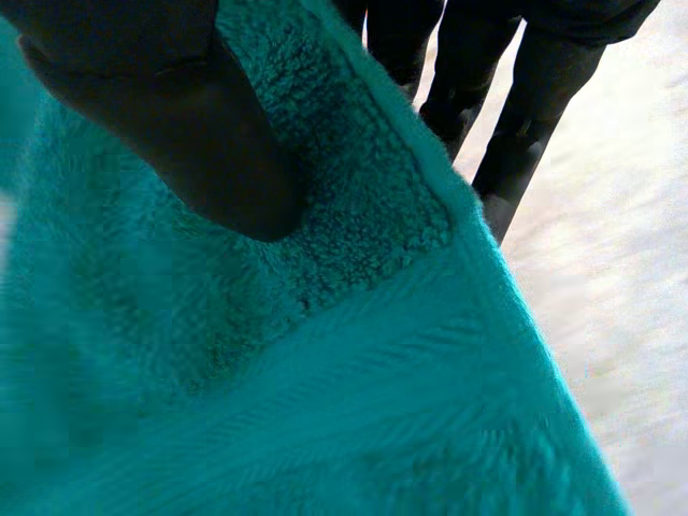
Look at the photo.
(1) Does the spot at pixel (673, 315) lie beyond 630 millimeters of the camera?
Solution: Nope.
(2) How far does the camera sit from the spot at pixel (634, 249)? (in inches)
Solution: Its depth is about 16.4 inches.
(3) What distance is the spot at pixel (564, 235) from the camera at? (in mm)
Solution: Its depth is about 422 millimeters.
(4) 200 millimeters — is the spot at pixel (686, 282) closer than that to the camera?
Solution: Nope.
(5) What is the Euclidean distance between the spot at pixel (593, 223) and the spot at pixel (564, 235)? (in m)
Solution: They're about 0.032 meters apart.
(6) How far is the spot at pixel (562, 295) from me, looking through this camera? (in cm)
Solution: That's 41.7 centimeters.
